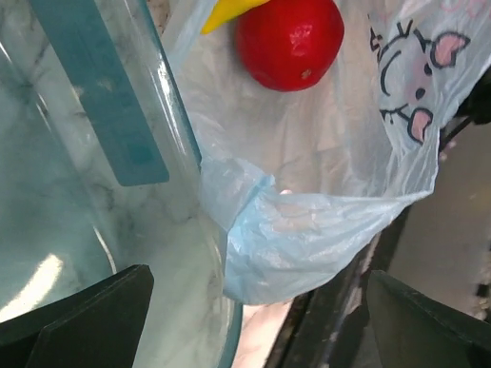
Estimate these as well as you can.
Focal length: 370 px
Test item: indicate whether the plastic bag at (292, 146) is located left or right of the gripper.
Looks like right.
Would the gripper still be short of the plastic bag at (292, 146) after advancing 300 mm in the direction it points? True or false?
False
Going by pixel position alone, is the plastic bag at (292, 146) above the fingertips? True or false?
True.
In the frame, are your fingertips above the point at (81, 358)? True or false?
True.
